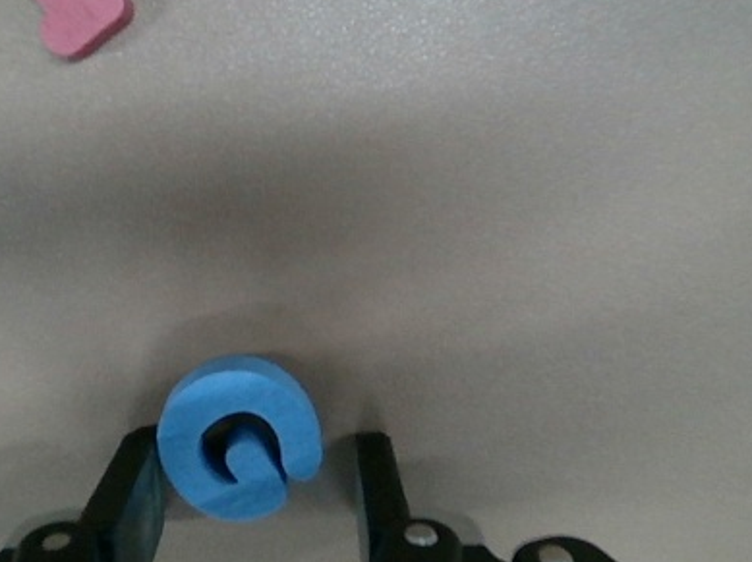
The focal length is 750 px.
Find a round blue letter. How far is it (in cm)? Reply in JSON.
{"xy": [240, 437], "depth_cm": 14.1}
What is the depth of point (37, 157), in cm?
14.4
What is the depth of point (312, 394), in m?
0.150
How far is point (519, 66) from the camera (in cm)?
13.9
